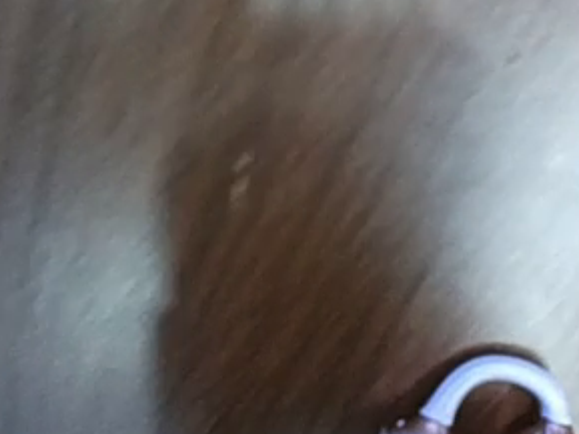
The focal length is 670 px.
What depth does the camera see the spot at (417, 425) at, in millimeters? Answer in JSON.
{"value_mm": 92}
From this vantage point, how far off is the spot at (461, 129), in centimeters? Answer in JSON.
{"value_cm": 8.3}
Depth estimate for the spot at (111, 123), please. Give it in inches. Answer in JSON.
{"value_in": 3.3}
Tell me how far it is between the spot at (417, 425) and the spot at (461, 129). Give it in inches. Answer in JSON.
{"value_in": 1.7}
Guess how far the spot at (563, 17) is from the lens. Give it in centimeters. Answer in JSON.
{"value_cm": 7.8}
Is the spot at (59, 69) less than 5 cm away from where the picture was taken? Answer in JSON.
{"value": false}
